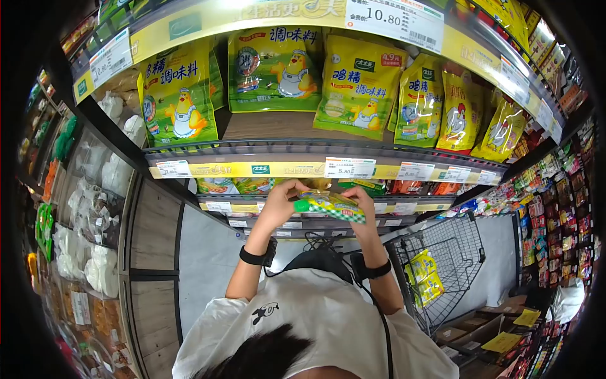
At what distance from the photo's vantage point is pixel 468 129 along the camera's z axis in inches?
11.01

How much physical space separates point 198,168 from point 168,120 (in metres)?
0.107

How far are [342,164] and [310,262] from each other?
36.2 cm

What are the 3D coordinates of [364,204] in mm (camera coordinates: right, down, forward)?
(114, 24, 404)

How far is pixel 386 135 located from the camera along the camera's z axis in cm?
32.5

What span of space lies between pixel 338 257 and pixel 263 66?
1.808 feet

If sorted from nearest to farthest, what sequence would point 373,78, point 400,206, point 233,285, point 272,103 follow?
1. point 373,78
2. point 272,103
3. point 233,285
4. point 400,206

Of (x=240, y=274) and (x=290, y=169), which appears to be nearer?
(x=290, y=169)

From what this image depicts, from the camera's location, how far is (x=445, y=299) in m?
0.716

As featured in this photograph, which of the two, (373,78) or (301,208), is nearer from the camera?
(373,78)

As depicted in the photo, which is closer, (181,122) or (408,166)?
(181,122)

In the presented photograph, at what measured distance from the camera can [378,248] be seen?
1.216 feet

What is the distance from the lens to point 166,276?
1061mm

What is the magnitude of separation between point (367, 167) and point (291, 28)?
26.3 cm

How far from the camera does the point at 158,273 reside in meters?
0.964

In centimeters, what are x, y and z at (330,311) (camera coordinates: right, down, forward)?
(3.2, 19.0, 27.1)

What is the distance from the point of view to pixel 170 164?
29.5cm

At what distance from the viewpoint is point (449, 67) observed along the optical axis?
0.726ft

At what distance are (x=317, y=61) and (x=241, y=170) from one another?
23.0cm

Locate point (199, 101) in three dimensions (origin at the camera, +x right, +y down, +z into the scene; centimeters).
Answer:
(-17.8, -14.7, 25.0)

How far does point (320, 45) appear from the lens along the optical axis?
0.249m

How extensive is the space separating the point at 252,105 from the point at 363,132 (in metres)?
0.204

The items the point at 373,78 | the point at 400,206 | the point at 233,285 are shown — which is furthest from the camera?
the point at 400,206
